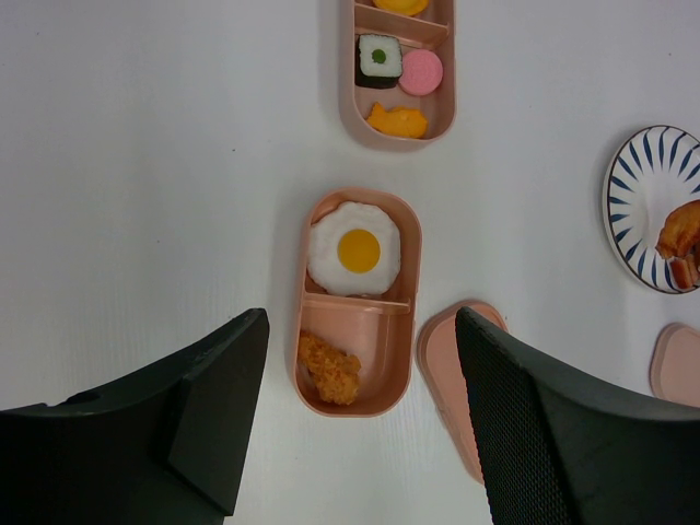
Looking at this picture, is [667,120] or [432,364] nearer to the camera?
[432,364]

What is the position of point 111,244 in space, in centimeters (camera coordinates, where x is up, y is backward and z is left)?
(1.5, -33.9, 19.6)

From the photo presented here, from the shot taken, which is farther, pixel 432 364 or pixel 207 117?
pixel 432 364

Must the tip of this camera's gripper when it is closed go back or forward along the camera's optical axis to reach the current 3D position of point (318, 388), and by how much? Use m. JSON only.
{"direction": "forward", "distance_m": 0.209}

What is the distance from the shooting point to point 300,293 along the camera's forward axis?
0.360m

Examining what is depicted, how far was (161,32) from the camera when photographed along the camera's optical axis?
0.357 metres

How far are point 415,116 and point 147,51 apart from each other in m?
0.237

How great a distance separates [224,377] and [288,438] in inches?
11.68

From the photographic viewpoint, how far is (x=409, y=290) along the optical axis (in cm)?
38.4

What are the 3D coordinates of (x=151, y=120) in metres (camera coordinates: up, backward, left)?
(0.118, -0.352, 0.169)

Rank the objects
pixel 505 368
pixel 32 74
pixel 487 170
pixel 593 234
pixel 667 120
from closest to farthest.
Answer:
pixel 505 368, pixel 32 74, pixel 487 170, pixel 593 234, pixel 667 120

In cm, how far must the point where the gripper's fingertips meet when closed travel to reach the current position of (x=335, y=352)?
22.6

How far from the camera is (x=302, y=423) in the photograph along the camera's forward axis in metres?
0.378

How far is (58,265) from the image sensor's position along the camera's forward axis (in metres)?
0.328

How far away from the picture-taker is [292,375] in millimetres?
342

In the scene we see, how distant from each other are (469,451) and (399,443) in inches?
2.85

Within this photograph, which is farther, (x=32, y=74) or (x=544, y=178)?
(x=544, y=178)

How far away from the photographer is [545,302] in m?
0.462

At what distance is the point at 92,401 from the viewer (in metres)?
0.071

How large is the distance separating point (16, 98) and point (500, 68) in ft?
1.459

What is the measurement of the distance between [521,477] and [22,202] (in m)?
0.383

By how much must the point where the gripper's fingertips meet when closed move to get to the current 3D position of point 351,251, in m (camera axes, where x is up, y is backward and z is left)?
(0.030, -0.234, 0.004)

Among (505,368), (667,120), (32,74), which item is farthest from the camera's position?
(667,120)

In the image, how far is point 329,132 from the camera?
0.396m

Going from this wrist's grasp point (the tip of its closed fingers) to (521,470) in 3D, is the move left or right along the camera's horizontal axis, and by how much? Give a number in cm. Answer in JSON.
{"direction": "right", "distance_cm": 3.3}

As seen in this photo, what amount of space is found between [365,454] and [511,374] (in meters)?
0.339

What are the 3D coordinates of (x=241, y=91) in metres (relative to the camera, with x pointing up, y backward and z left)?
(0.151, -0.374, 0.101)
